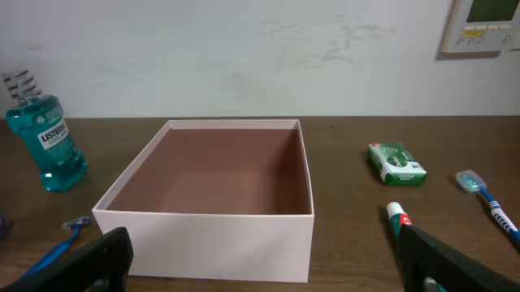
how much to nudge the hand left or right for the toothbrush located at [472, 182] Right 0.300 m
whats the distance gripper tips -> the teal mouthwash bottle located at [35, 118] 0.405 m
What advance is still needed to bring the fingertips level with the toothbrush located at [472, 182]? 0.242 m
